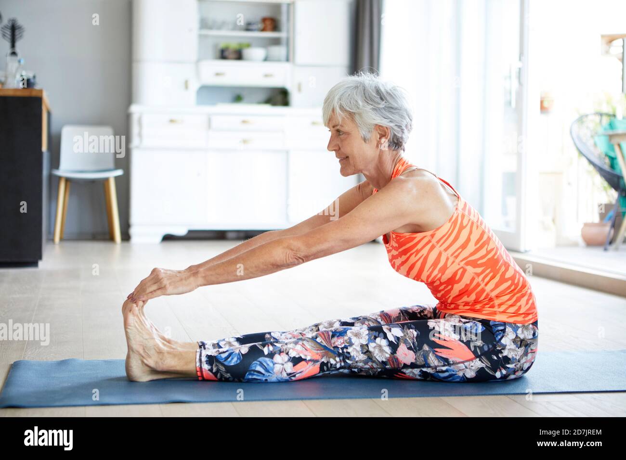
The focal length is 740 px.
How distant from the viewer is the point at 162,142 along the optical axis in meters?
5.80

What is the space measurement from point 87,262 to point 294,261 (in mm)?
3221

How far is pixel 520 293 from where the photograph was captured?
1.92 meters

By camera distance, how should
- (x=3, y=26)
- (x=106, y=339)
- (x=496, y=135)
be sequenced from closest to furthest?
(x=106, y=339) → (x=496, y=135) → (x=3, y=26)

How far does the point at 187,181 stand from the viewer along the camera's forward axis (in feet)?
19.3

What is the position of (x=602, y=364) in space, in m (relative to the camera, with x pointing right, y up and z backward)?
(0.87, -0.40, -2.22)

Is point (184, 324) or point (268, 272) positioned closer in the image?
point (268, 272)

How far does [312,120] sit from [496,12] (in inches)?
68.8

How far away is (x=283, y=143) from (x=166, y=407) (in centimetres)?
441

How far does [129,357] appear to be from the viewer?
6.12 ft

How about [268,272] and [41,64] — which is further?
[41,64]

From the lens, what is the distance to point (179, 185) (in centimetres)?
587

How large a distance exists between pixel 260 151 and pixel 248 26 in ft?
3.77

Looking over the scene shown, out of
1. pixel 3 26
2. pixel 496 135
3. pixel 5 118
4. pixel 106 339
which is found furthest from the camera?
pixel 3 26

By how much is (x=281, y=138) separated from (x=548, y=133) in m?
2.04

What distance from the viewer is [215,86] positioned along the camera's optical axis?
21.2ft

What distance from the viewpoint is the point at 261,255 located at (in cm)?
171

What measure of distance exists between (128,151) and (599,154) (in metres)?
3.79

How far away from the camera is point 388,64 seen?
19.6 feet

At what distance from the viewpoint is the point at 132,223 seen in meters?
5.84

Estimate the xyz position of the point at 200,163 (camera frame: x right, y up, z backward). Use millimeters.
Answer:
(-891, 528, -5879)

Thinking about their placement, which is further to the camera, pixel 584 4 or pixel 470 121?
pixel 470 121

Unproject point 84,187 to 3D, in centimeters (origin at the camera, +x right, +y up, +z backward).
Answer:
(-191, 35, -620)
